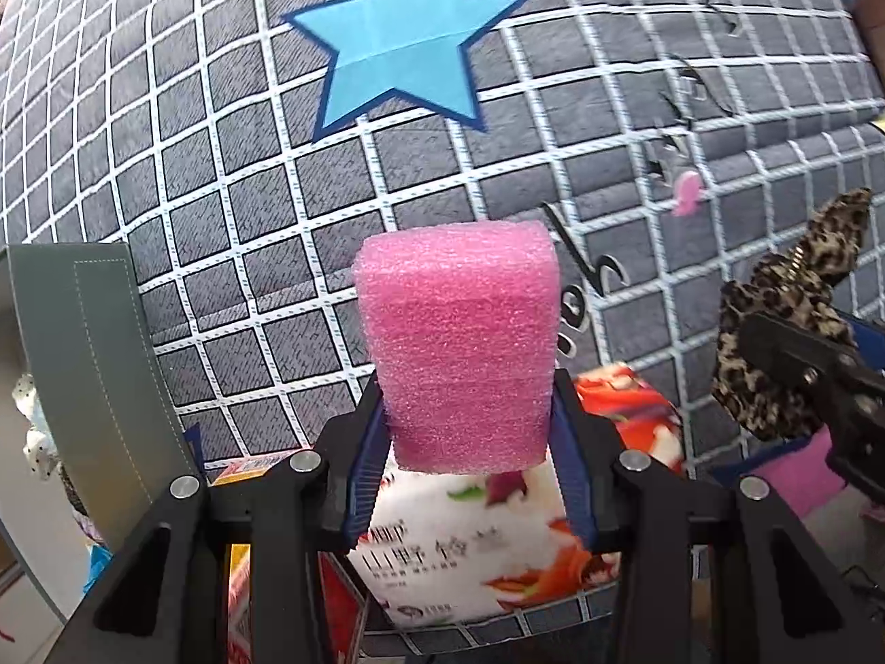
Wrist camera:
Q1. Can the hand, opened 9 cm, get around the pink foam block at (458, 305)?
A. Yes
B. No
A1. A. Yes

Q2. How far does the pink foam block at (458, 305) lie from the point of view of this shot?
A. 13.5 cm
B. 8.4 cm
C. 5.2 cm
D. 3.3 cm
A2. B. 8.4 cm

